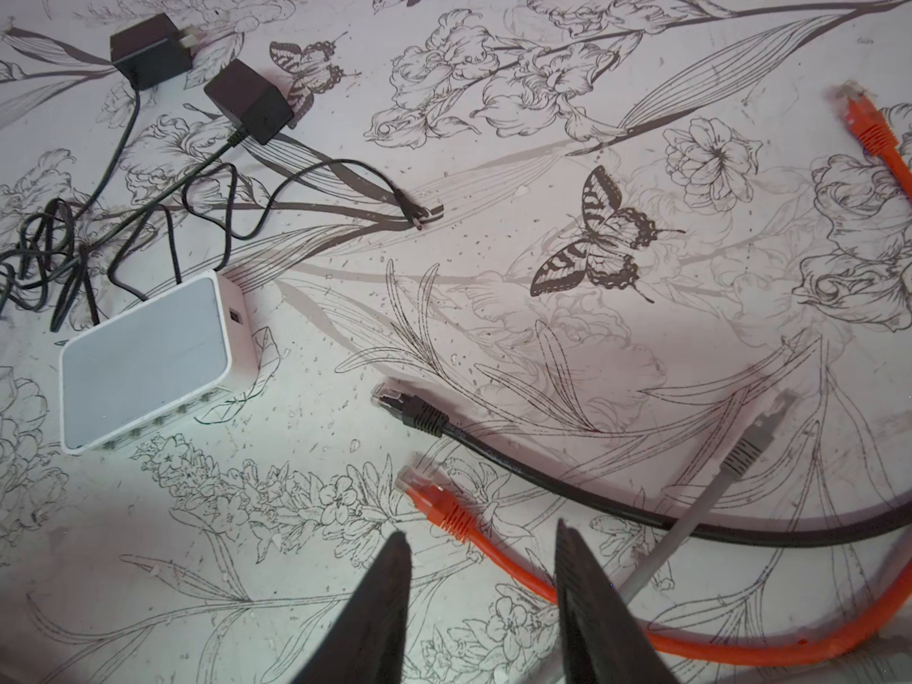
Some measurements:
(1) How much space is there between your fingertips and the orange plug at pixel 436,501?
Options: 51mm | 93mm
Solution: 93mm
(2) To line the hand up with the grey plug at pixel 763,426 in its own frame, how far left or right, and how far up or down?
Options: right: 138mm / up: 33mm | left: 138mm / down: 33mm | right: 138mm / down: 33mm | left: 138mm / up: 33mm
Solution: right: 138mm / down: 33mm
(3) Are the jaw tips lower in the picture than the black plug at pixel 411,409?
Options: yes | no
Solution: yes
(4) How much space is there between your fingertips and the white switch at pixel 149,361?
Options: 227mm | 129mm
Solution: 227mm
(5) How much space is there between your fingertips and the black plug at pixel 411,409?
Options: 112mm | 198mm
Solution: 112mm
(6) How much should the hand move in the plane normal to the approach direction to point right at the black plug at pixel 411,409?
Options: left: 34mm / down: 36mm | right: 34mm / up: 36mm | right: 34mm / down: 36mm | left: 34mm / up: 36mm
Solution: left: 34mm / down: 36mm
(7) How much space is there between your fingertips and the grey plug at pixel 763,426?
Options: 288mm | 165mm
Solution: 165mm
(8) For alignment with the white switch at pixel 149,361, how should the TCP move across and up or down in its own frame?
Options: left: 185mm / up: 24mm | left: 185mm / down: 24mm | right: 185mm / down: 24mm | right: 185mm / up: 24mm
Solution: left: 185mm / down: 24mm
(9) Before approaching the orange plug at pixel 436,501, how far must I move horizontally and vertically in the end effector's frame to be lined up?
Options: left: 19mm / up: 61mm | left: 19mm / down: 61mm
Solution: left: 19mm / down: 61mm
